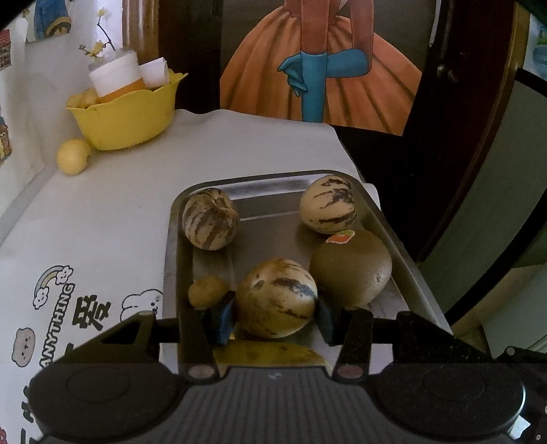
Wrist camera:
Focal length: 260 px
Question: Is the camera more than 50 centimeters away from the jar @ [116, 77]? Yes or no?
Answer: no

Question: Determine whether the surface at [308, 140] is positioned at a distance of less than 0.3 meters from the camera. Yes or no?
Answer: no

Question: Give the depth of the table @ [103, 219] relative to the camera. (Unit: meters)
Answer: 0.234 meters

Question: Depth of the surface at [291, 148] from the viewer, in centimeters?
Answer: 37.1 centimeters

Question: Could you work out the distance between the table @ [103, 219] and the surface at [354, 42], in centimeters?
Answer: 71.2 centimeters

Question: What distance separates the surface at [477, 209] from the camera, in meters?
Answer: 0.567 meters

